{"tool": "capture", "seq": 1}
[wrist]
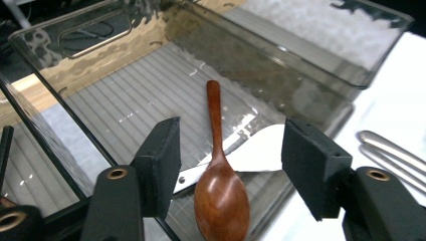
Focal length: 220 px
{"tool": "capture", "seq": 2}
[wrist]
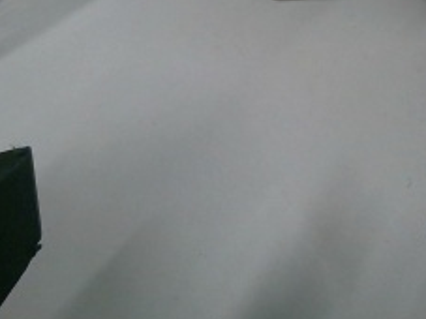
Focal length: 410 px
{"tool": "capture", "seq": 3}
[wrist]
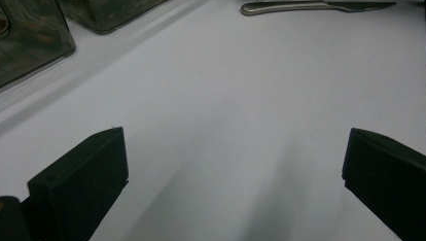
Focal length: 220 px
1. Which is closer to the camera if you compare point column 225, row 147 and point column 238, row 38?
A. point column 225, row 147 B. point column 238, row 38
A
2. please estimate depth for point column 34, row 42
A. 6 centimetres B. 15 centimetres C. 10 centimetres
B
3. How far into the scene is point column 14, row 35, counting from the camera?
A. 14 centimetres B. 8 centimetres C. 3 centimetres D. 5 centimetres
A
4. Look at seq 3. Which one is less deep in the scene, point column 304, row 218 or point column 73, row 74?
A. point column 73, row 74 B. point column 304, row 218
B
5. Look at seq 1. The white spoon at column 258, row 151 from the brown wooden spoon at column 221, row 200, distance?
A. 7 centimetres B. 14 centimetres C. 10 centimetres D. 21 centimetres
A
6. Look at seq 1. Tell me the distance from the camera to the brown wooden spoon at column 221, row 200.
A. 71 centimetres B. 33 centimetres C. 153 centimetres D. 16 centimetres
D
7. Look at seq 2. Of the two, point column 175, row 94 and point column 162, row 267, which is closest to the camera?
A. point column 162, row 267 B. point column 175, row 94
A
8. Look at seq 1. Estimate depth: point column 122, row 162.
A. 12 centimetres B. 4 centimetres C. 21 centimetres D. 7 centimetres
C
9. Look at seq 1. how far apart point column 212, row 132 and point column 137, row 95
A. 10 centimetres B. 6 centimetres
A
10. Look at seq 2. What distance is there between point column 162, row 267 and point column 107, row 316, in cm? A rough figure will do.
2 centimetres
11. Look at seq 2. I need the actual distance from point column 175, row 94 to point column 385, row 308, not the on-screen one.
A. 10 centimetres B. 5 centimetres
A
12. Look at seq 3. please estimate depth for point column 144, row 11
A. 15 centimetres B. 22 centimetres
B
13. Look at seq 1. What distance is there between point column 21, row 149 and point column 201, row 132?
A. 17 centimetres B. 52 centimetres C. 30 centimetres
A
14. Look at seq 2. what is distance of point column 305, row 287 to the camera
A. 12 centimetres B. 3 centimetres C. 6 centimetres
A
